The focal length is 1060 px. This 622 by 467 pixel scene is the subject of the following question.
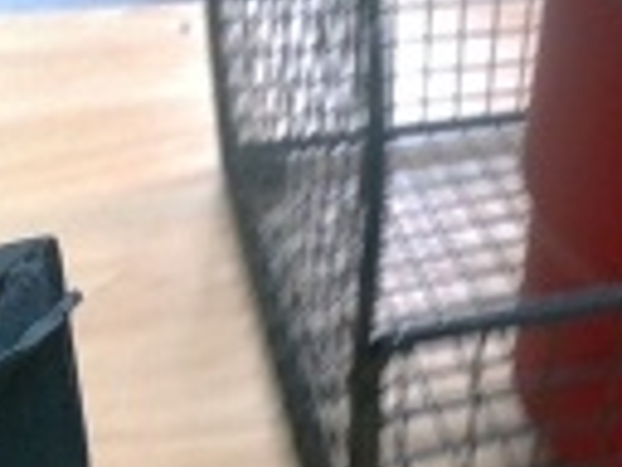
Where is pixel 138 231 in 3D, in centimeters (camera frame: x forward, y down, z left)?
(35.8, -0.1, 5.4)

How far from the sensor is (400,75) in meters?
0.44

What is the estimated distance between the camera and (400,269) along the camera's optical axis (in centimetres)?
33.6

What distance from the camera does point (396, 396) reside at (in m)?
0.29

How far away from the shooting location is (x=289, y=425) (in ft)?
0.94

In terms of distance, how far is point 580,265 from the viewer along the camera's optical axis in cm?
21.0

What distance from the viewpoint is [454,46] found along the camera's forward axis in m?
0.46

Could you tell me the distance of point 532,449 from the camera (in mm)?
276

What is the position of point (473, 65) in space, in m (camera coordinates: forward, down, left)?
(0.442, -0.071, -0.070)

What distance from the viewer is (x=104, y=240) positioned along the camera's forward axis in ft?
1.16

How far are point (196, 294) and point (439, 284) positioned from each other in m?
0.07

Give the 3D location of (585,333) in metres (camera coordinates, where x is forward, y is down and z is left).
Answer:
(0.226, 0.022, -0.061)

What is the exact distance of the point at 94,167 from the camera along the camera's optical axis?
1.270 feet
